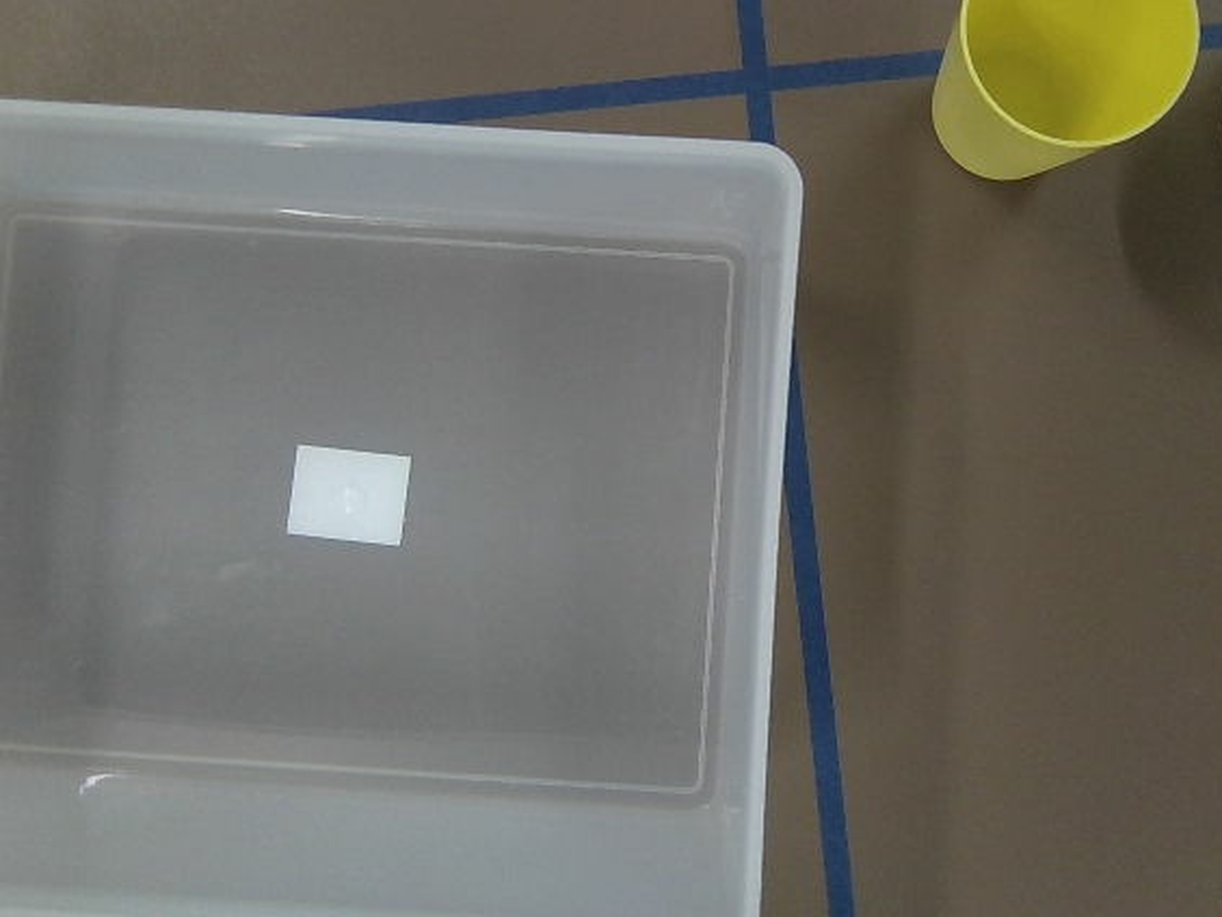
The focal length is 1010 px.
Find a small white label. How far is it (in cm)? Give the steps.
Location: (349, 496)
Edges: (293, 489), (405, 502)
Size in pixels = √((405 - 293)² + (502 - 489)²) = 113 px
True size ≈ 4.4 cm
Depth = focal length × true size / size in pixels = 1010 × 4.4 / 113 = 39.3 cm
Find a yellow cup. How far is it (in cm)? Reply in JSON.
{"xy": [1073, 35], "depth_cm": 38.4}
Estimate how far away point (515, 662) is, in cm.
39.0
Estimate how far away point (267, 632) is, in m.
0.391
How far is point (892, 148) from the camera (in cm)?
40.2
